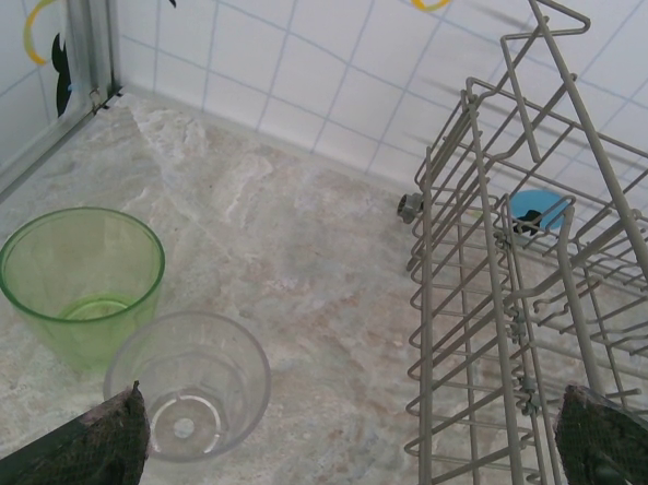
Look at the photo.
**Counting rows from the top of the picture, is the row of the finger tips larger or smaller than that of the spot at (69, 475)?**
smaller

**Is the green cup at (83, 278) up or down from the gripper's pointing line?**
down

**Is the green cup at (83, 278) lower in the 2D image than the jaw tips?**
no

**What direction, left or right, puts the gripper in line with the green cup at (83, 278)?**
left

